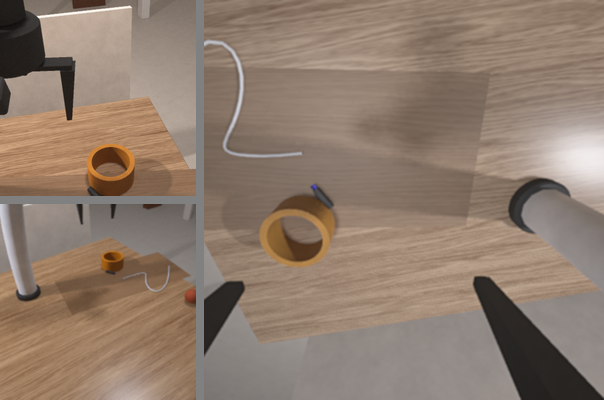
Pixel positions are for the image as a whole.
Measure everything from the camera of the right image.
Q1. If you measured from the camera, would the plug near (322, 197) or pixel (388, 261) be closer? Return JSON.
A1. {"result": "plug near (322, 197)"}

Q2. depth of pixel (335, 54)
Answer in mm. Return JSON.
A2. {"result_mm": 283}

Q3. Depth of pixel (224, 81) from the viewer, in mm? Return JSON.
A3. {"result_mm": 279}

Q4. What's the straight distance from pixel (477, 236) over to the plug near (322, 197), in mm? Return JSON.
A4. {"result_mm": 263}

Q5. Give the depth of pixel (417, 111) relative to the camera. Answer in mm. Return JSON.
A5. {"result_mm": 320}

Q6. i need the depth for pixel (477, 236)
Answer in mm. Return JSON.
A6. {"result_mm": 411}

